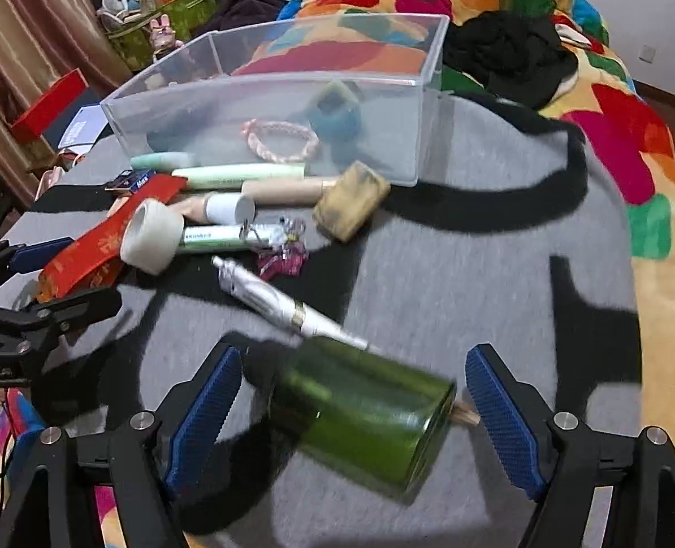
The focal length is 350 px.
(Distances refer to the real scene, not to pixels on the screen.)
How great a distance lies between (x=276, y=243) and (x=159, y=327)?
7.8cm

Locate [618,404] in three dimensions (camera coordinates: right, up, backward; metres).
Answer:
(0.123, -0.060, -0.109)

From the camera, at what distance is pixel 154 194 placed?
0.709ft

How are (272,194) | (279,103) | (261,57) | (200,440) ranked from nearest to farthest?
1. (200,440)
2. (279,103)
3. (272,194)
4. (261,57)

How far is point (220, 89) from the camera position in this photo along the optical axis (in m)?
0.181

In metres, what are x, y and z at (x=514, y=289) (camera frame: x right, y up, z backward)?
(0.085, -0.008, -0.153)

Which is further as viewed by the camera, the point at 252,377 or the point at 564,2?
the point at 564,2

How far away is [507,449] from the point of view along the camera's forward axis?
75mm

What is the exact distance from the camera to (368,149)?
19.0 centimetres

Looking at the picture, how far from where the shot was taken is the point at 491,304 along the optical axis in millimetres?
151

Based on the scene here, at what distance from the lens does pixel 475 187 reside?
0.196 meters

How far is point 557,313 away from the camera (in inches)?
5.57

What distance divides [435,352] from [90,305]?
170 millimetres

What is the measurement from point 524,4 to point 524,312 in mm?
816

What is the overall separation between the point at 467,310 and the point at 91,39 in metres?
2.112

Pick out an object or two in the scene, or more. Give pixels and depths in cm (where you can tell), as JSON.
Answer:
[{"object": "colourful quilt", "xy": [613, 112], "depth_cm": 37.6}, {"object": "silver pen", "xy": [273, 298], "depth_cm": 15.3}, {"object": "pink braided bracelet", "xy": [279, 139]}, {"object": "green bottle", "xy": [364, 411], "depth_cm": 9.7}, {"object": "wooden mallet", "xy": [347, 202], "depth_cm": 17.8}, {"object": "clear plastic bin", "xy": [273, 81]}]

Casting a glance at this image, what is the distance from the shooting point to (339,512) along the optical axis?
0.107 m
